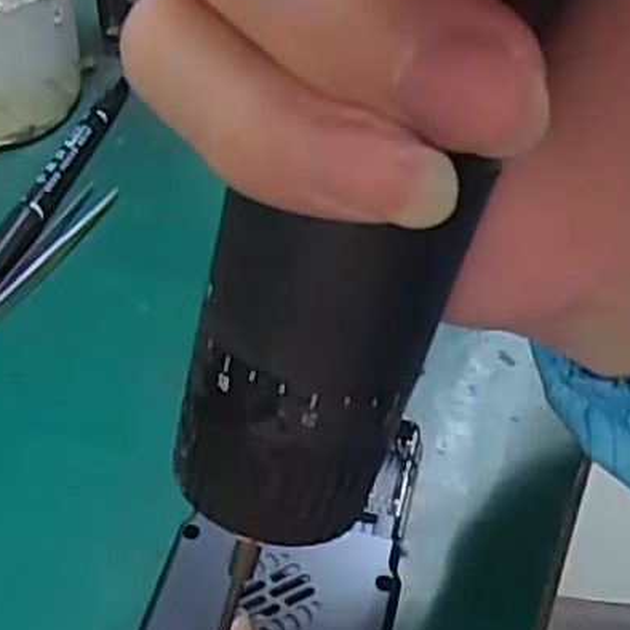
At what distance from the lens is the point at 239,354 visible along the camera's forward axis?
0.414 feet

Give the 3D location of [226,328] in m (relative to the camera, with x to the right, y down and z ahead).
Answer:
(-0.013, 0.002, 0.127)

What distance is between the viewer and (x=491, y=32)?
0.096 metres

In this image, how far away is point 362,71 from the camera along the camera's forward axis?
9.6cm

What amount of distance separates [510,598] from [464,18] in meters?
0.187

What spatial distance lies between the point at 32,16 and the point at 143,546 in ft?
0.655

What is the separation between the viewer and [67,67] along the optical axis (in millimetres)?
360

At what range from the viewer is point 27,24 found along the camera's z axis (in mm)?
334

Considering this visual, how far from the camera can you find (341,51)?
0.095m

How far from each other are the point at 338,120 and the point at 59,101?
11.48 inches

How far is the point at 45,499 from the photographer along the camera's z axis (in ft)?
0.880

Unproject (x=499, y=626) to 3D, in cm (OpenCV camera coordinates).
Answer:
(5.0, 8.4, 24.1)

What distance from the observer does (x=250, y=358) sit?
0.125 metres

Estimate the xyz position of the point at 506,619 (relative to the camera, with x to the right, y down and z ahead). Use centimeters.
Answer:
(5.2, 8.3, 24.2)

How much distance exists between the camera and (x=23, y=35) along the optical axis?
0.336 meters
